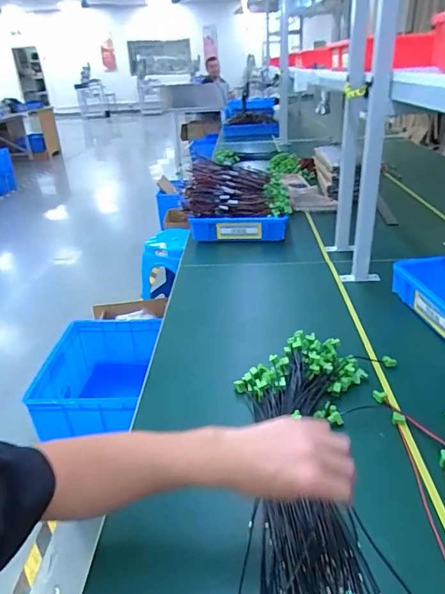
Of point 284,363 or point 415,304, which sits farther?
point 415,304

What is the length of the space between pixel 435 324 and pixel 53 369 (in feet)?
3.453

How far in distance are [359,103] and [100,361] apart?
1.041 m

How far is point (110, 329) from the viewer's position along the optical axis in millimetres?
1372

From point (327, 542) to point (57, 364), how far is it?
1.040m

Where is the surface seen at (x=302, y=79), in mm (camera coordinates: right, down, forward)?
(339, -916, 1803)

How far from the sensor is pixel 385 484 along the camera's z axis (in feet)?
1.739

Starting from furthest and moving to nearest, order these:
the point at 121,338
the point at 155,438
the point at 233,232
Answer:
the point at 121,338 > the point at 233,232 > the point at 155,438

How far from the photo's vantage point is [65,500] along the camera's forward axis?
41.6cm

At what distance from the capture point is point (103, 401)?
3.513ft

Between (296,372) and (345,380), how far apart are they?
0.250 feet

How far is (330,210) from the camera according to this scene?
4.645ft

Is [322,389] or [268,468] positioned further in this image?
[322,389]

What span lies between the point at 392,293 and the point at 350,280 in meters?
0.104

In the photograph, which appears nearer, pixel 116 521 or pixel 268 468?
pixel 268 468

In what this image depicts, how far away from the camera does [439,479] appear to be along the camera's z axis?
526mm

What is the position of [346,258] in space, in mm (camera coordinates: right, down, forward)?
(332, -102, 1141)

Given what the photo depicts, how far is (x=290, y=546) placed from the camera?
0.460 m

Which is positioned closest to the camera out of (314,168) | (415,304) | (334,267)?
(415,304)

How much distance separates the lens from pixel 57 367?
1298 millimetres

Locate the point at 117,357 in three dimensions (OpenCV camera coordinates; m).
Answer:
(-0.339, 0.196, 1.385)

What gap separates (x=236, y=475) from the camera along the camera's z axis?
0.412 meters

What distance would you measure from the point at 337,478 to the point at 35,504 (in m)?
0.285
